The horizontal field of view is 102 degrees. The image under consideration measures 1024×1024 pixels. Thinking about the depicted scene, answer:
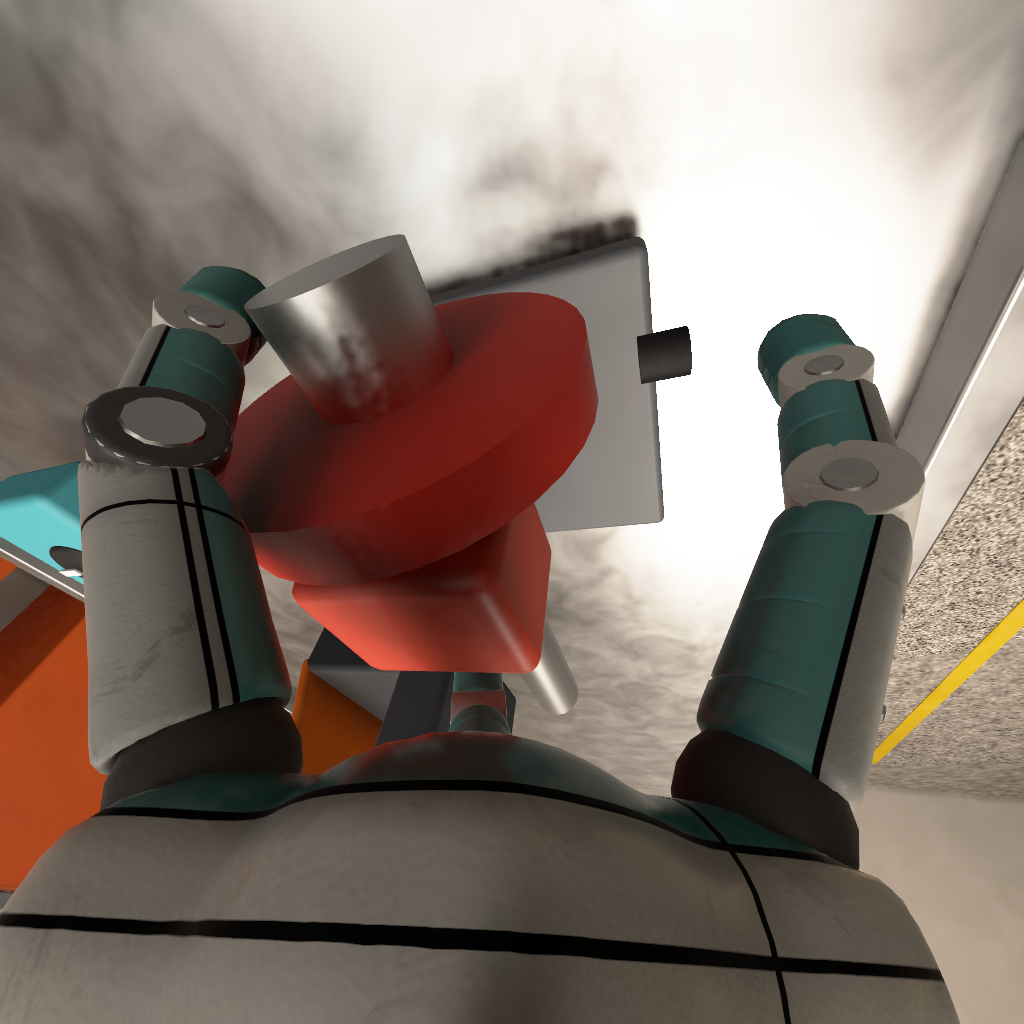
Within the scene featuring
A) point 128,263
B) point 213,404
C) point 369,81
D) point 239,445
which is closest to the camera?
point 213,404

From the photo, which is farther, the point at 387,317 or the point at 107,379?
the point at 107,379

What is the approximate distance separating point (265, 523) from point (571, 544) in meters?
0.316

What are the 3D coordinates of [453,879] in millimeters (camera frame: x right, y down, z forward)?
(-3, 20, 22)

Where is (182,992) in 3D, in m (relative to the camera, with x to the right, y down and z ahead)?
(-0.018, 0.027, 0.023)

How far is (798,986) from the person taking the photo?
0.096 ft

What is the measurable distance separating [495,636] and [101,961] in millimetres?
73

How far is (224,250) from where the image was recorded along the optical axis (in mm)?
232

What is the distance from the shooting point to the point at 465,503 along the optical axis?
0.236 feet

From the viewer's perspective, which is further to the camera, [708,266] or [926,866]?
[926,866]

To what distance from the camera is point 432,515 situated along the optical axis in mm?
70

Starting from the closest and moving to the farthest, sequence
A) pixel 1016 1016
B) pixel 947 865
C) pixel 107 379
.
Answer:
pixel 107 379, pixel 1016 1016, pixel 947 865

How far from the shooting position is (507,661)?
0.107 metres

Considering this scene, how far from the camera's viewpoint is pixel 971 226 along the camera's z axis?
179mm

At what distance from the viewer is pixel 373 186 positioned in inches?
7.88

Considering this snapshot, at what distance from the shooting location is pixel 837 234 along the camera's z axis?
0.188m

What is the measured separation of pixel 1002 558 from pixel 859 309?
1928mm

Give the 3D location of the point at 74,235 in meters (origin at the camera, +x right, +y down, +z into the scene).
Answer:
(-0.251, -0.159, 0.238)

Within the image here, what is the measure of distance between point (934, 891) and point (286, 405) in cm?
481.6

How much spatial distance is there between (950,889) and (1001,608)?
2775 mm

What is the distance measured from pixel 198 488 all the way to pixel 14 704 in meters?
2.763

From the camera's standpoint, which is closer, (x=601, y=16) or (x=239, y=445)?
(x=239, y=445)

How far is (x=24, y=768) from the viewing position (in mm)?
1746
